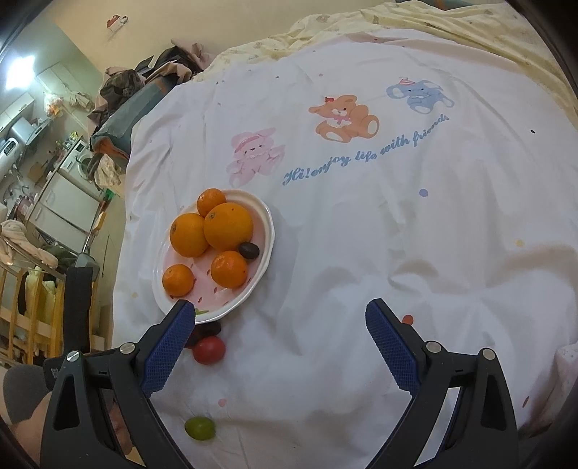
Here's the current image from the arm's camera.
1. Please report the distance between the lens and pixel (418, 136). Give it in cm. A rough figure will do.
24
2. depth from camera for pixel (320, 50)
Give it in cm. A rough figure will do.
52
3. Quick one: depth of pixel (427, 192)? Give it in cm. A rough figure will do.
20
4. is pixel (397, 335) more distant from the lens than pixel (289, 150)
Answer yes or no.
No.
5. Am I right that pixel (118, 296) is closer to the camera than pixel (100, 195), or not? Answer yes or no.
Yes.
